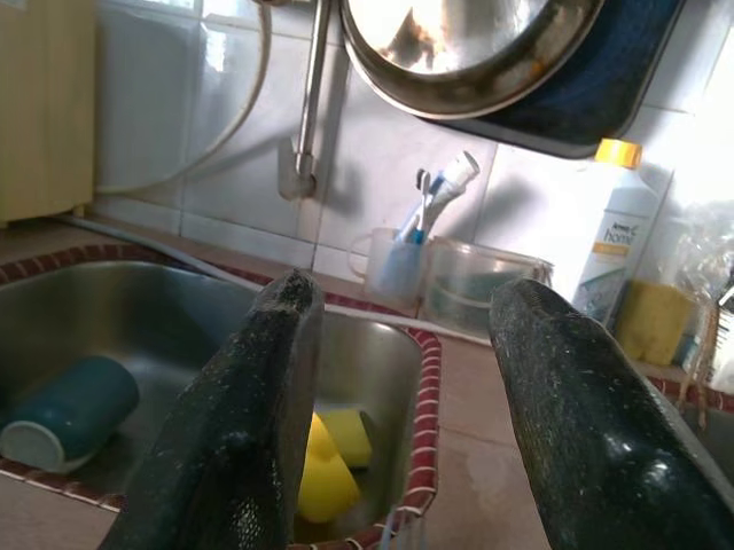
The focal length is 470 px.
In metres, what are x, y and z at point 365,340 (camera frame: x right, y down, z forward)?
(-0.002, 0.079, 0.516)

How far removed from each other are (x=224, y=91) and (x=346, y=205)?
21.0 cm

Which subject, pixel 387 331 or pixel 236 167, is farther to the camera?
pixel 236 167

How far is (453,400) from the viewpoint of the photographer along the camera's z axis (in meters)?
0.37

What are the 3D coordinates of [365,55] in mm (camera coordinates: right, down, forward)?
(-1, -230, 493)

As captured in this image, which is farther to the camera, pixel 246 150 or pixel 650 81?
pixel 246 150

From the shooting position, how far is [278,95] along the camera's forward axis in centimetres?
56.5

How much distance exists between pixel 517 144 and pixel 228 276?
14.40 inches

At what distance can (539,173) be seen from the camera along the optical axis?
0.54 metres

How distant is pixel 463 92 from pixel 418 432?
13.14 inches

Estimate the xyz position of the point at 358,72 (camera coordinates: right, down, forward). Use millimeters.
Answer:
(-10, -232, 542)

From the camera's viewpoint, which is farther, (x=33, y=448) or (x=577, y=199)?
(x=577, y=199)

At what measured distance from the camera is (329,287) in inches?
22.09

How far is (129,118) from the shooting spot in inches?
23.76

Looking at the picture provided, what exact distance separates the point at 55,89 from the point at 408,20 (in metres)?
0.39

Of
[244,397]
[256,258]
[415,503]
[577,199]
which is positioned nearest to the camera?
[244,397]

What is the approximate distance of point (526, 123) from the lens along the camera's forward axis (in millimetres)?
488

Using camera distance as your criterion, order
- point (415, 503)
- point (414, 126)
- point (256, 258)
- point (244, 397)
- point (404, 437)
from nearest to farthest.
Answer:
1. point (244, 397)
2. point (415, 503)
3. point (404, 437)
4. point (414, 126)
5. point (256, 258)

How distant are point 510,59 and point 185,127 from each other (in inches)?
15.93

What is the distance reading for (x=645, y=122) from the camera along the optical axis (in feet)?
1.66

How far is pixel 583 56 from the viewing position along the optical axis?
1.468ft

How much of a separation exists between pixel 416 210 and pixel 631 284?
266 millimetres

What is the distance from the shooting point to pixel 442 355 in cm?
44.5
